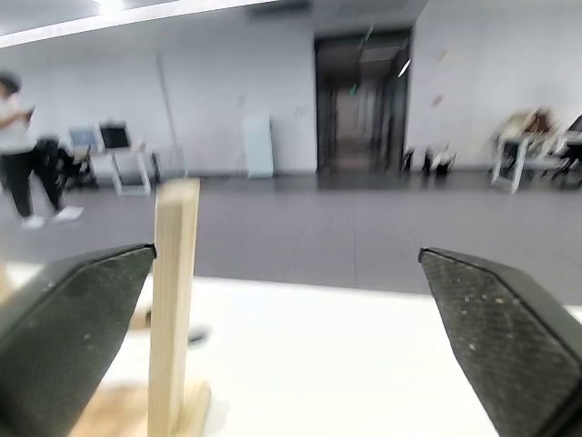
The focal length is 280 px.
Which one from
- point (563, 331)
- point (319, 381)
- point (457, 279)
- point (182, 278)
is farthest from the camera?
point (319, 381)

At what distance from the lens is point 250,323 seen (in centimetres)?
39.5

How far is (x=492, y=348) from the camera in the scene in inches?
2.48

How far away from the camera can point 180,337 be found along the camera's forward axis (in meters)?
0.20

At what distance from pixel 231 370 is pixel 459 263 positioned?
30.9 cm

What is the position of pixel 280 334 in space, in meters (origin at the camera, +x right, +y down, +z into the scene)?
(-0.012, 0.135, 0.371)

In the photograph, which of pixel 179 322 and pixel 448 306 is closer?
pixel 448 306

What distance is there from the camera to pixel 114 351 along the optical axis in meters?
0.07

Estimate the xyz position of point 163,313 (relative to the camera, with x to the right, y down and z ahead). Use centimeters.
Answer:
(-8.5, 5.4, 18.7)

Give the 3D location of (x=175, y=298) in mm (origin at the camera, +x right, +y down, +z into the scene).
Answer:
(-76, 43, 185)

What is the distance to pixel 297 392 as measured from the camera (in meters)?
0.29

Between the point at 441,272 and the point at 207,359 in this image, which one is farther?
the point at 207,359

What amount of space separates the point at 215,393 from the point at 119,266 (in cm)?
27.2

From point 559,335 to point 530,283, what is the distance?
0.02 meters

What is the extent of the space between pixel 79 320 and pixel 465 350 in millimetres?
94

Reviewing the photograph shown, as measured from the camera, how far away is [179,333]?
0.658 feet

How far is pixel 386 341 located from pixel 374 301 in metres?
0.08

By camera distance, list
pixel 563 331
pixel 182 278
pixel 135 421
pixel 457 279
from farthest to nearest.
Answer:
pixel 135 421
pixel 182 278
pixel 457 279
pixel 563 331

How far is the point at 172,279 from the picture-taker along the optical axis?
17.9 cm

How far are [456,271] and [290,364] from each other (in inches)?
11.39

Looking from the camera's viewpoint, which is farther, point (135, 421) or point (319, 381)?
point (319, 381)

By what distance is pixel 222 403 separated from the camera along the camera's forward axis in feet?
0.93

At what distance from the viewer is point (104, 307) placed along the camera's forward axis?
2.72 inches
